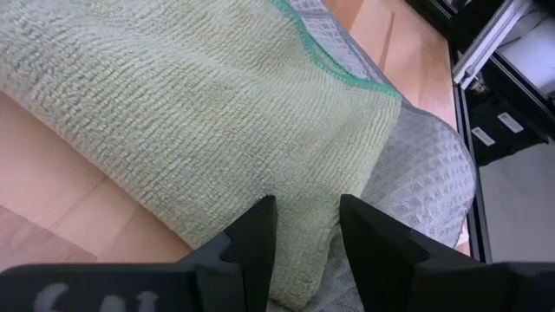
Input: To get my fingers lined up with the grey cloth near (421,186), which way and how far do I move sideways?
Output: Probably 57 millimetres to the right.
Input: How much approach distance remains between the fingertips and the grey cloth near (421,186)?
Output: Approx. 25 millimetres.
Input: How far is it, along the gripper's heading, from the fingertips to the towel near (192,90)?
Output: About 12 millimetres, forward only.
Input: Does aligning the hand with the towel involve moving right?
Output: Nope.
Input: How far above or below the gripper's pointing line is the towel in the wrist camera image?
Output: Moving 43 millimetres up aligns it.
